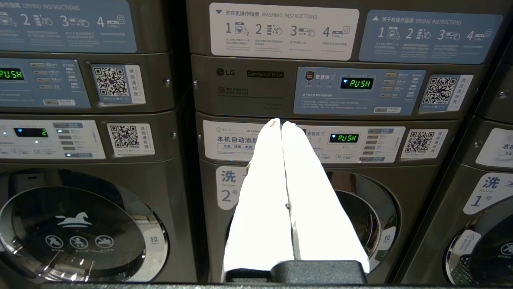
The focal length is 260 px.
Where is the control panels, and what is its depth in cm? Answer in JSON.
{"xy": [358, 90], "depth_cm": 57.2}
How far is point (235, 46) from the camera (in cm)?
52.4
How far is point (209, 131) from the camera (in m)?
0.629
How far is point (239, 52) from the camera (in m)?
0.530
